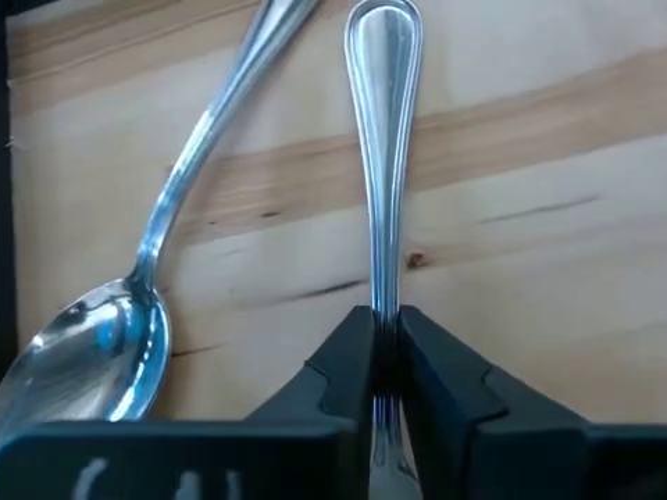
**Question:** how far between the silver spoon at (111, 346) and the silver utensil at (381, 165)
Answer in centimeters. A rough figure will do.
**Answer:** 9 cm.

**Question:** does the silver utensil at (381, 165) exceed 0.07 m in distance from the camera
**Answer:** Yes.

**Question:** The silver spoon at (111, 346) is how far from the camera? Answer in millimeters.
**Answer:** 128 mm.

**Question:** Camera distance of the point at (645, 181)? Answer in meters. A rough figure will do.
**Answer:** 0.11 m.

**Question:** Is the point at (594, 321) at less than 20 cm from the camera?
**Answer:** Yes.

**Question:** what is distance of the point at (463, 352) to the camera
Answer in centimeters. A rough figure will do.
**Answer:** 8 cm.

